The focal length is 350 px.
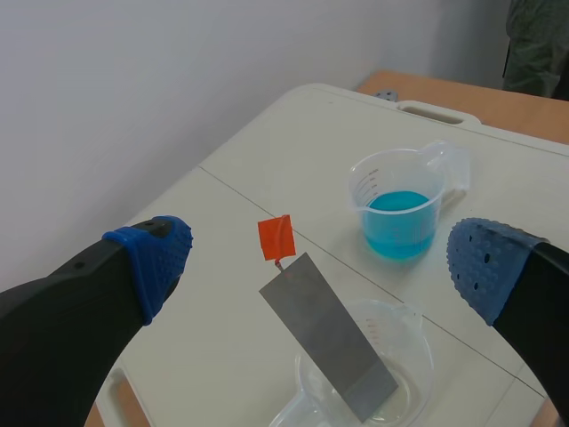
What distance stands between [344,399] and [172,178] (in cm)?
58.6

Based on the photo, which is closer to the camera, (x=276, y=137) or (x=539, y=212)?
(x=539, y=212)

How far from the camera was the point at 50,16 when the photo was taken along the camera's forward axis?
0.50 metres

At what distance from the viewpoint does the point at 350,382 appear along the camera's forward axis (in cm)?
27.5

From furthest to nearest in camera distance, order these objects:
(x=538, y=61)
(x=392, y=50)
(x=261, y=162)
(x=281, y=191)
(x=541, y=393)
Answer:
(x=538, y=61), (x=392, y=50), (x=261, y=162), (x=281, y=191), (x=541, y=393)

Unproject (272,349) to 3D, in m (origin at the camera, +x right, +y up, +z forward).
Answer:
(-0.015, -0.130, 0.352)

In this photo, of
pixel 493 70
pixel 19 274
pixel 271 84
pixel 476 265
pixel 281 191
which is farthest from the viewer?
pixel 493 70

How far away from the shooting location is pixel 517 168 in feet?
1.30

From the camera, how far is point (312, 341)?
25.7cm

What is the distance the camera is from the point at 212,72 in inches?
27.54

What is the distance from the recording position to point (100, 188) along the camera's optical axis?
640 millimetres

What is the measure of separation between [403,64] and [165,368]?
3.637ft

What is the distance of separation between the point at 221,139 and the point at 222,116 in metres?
0.05

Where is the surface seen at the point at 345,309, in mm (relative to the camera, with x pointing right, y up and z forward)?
(44, -67, 265)

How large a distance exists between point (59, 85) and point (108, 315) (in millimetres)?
600

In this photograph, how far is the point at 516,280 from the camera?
0.08 meters

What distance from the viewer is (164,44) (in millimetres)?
617

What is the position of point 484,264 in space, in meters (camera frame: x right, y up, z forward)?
(0.053, -0.012, 0.093)

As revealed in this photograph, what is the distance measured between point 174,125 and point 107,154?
0.454ft

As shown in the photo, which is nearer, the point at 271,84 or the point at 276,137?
the point at 276,137

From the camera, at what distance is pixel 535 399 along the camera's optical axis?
263 mm

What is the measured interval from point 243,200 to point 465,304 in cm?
31.4

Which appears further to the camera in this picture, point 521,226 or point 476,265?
point 521,226
